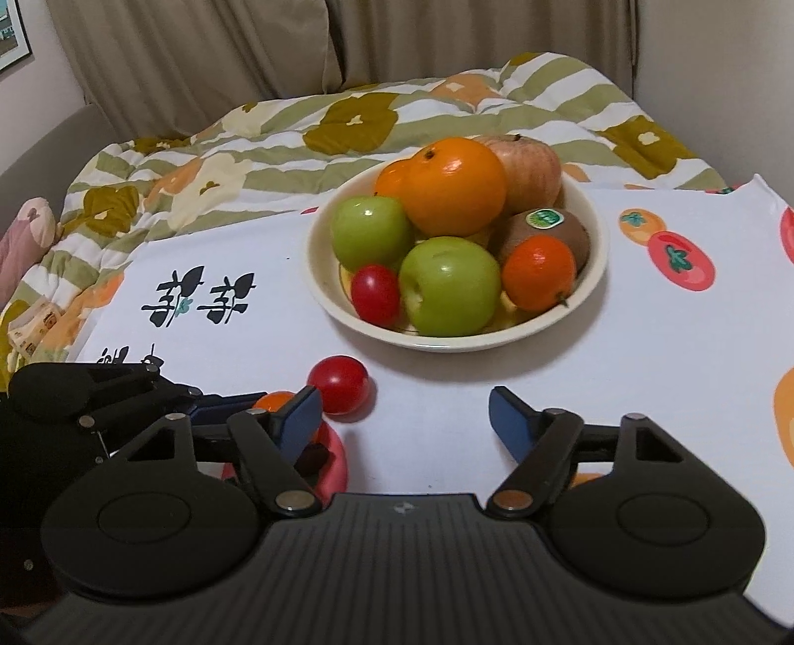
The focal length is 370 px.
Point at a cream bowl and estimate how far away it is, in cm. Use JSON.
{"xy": [321, 265], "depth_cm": 23.7}
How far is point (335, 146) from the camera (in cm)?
80.9
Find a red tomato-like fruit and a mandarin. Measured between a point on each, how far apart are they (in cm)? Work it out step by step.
Red tomato-like fruit: pixel (340, 379), depth ≈ 18.0 cm
Mandarin: pixel (453, 191), depth ≈ 18.1 cm
Gap in the image plane ≈ 11.0 cm
Depth gap = 18.1 − 18.0 = 0.1 cm
Total distance = √(gap in the image plane² + depth gap²) = √(11.0² + 0.1²) = 11.0 cm
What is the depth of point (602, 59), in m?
0.978
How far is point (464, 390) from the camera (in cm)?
19.0
